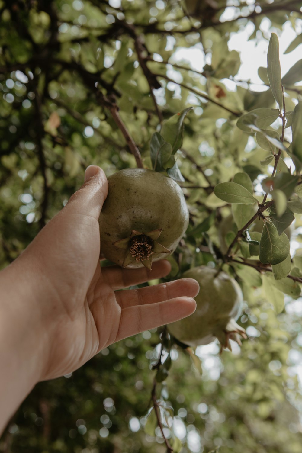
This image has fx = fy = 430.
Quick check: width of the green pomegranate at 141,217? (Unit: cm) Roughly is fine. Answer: 8 centimetres
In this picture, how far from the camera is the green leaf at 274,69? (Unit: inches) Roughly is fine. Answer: 12 inches
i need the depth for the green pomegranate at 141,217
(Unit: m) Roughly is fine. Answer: 0.33 metres
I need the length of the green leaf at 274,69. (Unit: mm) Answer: 54 millimetres
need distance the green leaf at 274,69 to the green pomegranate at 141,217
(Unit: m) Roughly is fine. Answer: 0.14 metres
